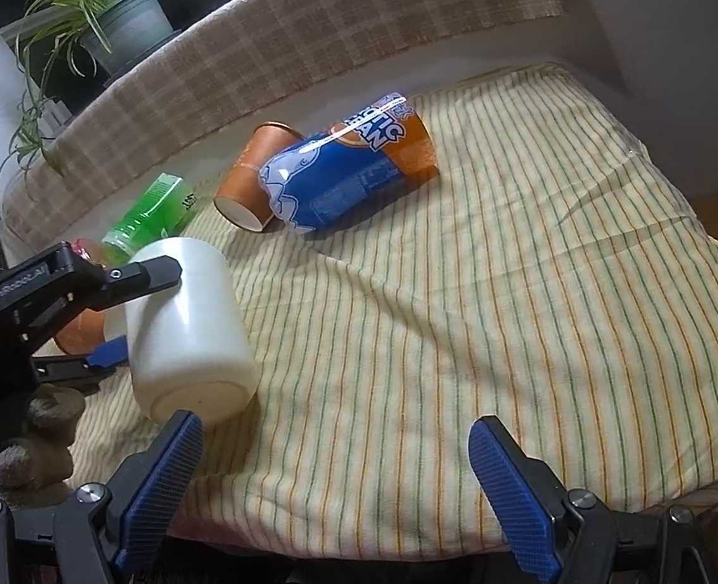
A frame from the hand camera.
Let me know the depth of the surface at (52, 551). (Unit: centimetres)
4.7 cm, roughly.
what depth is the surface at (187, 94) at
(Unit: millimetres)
It's about 393 mm away.
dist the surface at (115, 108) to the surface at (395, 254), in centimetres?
Best guess: 42.7 cm.
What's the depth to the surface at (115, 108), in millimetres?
It's about 395 mm away.
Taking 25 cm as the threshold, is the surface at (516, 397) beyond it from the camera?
no
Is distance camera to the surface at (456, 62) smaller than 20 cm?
no
